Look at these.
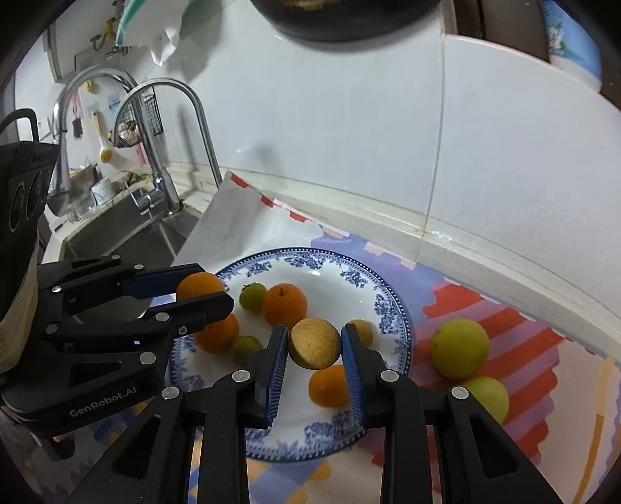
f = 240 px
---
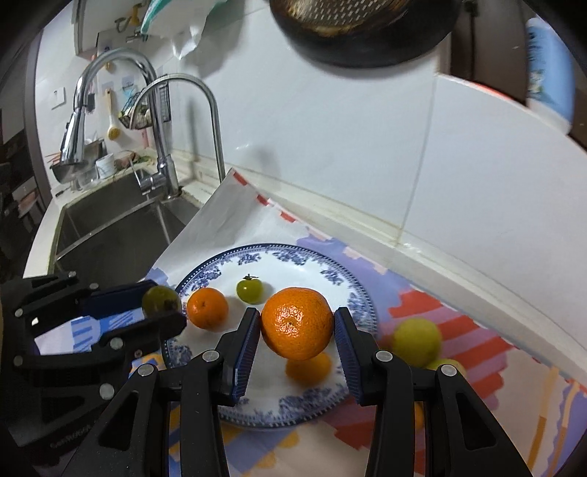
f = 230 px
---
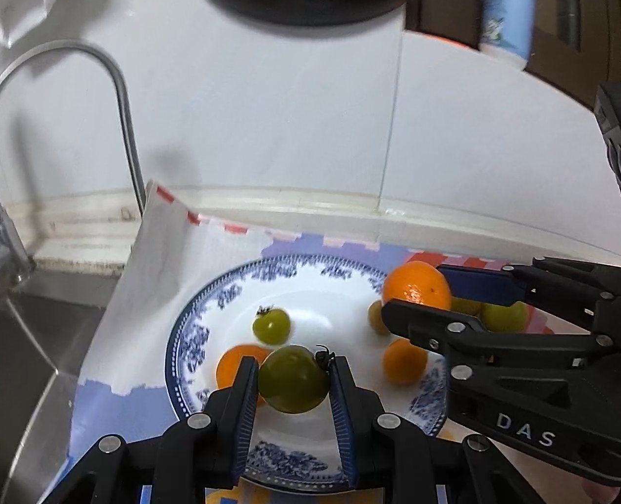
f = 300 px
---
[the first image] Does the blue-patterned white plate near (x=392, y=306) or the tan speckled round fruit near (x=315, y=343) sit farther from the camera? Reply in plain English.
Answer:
It would be the blue-patterned white plate.
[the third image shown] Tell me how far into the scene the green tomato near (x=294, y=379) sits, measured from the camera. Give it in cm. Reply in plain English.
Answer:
Roughly 10.6 centimeters from the viewpoint.
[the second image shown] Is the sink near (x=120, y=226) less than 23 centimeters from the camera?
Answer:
No
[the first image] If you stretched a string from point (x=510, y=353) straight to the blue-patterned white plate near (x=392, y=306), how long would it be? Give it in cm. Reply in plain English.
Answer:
Just about 13.5 centimeters.
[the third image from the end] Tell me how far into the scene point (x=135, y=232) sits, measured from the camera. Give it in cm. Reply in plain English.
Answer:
Point (x=135, y=232) sits about 43.4 centimeters away.
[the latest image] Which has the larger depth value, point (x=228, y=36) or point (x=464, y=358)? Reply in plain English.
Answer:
Point (x=228, y=36) is deeper.
